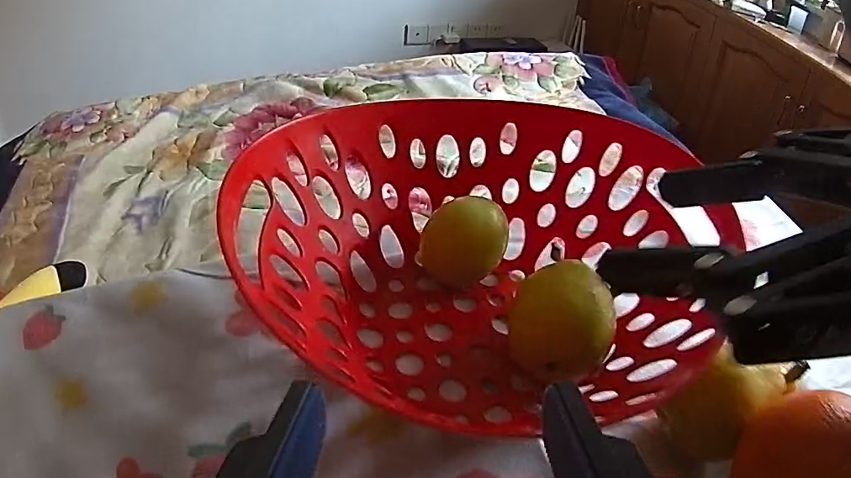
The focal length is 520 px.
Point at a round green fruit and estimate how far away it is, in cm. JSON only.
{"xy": [463, 240], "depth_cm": 29.2}
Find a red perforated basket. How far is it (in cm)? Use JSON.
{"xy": [306, 240], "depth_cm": 26.7}
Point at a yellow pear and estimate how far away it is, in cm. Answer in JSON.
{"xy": [717, 408], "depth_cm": 21.1}
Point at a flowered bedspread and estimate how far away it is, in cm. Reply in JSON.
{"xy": [163, 141], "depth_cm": 91.9}
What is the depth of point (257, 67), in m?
1.81
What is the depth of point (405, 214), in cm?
32.6
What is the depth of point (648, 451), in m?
0.24
